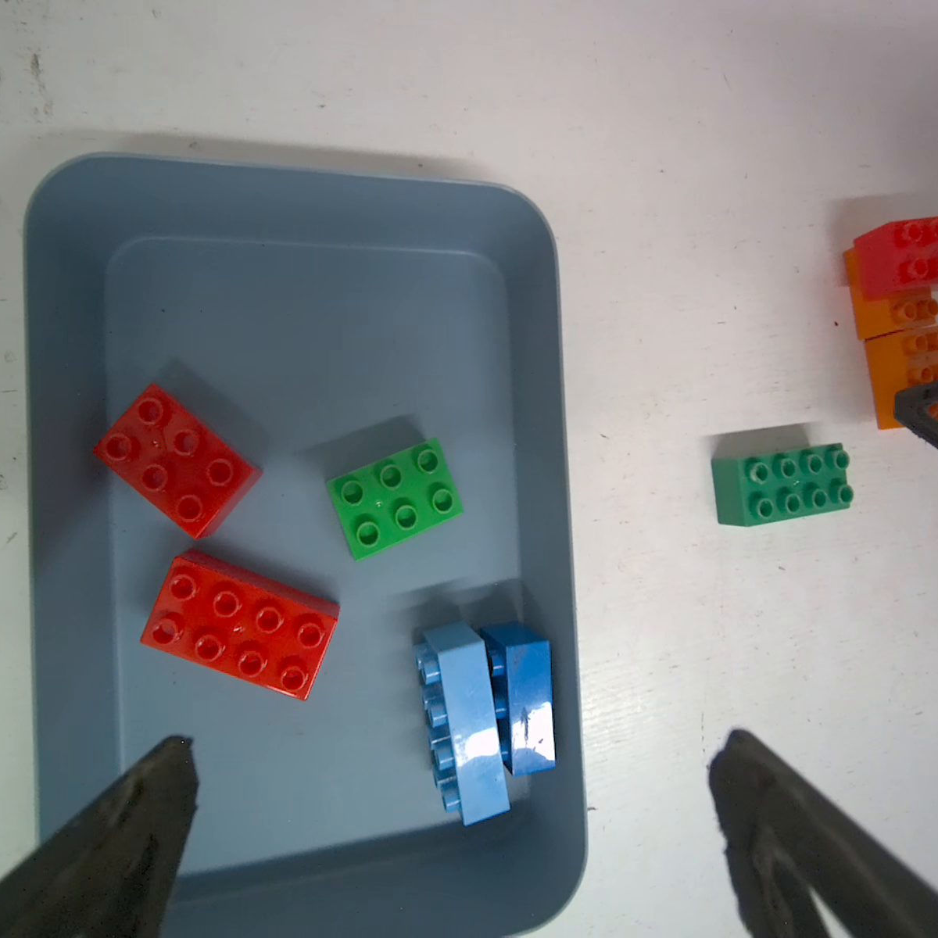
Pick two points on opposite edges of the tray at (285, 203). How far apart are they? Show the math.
Actual span ≈ 18.8 cm
Edges: (30, 550), (571, 540)
Apparent span = √((571 - 30)² + (550 - 540)²) = 541 px
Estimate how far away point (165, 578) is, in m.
0.209
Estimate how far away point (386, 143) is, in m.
0.239
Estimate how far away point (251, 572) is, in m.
0.213
